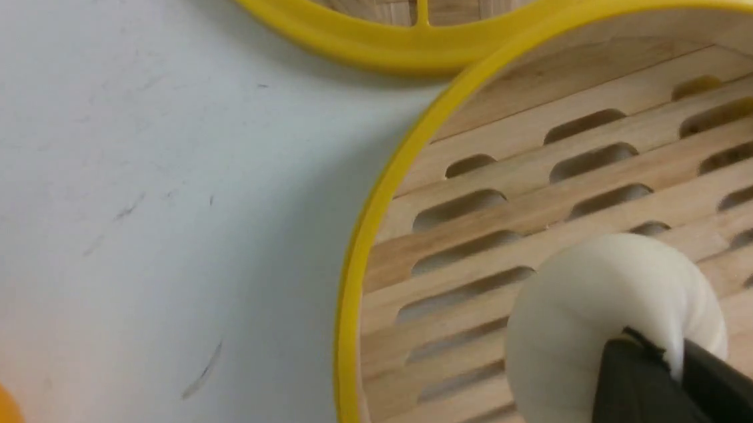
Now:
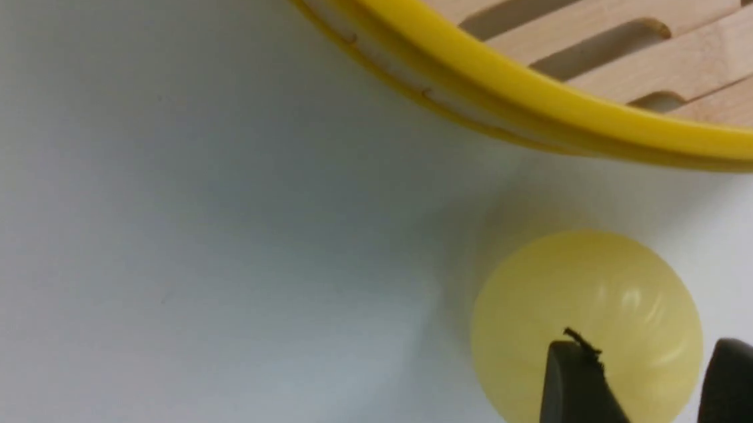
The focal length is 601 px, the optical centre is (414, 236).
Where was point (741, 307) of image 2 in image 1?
out of view
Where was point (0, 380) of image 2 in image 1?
out of view
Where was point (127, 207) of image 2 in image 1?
out of view
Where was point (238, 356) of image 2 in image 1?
out of view
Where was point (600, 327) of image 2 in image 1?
out of view
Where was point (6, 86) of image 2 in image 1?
out of view
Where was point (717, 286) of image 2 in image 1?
out of view
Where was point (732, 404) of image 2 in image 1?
on the gripper
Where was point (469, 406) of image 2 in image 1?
out of view
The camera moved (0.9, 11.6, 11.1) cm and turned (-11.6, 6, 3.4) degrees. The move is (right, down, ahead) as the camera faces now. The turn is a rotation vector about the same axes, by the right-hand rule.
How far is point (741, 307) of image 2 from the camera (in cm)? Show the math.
Match in image 1: out of view, so can't triangulate
Estimated depth ≈ 17.4 cm
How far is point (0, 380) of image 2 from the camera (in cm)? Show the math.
Match in image 1: out of view, so can't triangulate
Estimated depth ≈ 15.4 cm
